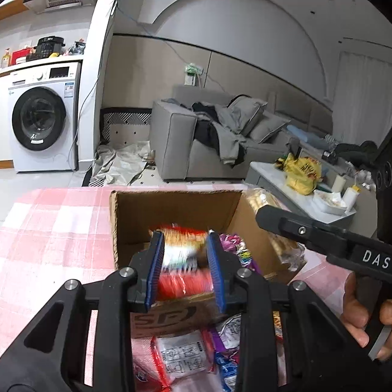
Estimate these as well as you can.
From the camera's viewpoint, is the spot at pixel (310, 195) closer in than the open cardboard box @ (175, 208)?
No.
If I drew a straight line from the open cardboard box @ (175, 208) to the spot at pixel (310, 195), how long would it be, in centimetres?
~107.6 centimetres
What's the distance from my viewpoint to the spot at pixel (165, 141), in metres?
Close to 1.564 metres.
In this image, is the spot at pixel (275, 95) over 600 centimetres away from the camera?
No.
